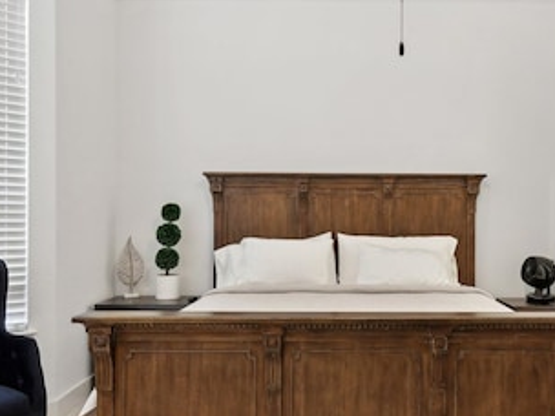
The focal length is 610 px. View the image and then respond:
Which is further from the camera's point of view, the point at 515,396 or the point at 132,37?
the point at 132,37

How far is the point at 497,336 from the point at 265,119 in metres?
2.90

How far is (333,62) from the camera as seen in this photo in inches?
185

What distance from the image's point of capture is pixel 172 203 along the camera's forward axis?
4.73 m

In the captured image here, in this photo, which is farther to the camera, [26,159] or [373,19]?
[373,19]

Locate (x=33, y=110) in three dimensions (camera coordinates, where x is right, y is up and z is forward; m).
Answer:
(-1.44, 0.57, 3.85)

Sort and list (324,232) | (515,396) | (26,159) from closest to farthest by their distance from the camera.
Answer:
(515,396), (26,159), (324,232)

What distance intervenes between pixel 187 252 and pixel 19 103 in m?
1.57

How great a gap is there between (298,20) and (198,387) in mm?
3245

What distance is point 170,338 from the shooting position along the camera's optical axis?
2336 millimetres

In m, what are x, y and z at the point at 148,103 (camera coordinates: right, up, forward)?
(-0.96, 0.79, 4.79)

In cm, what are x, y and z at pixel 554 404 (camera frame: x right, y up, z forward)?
(106, -76, 219)

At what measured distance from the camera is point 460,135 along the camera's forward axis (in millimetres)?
4584

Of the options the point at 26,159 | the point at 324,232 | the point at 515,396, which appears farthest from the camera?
the point at 324,232

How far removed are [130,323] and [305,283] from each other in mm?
1862

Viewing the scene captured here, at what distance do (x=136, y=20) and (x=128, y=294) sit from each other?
81.6 inches

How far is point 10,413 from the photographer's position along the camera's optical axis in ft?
9.43

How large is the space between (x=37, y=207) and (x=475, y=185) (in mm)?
2993

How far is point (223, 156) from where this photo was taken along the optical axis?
4736 mm

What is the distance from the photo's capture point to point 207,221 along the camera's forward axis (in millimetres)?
4735

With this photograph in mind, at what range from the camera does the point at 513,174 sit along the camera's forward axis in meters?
4.52

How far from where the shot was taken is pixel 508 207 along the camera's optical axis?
451 centimetres

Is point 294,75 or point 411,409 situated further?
point 294,75
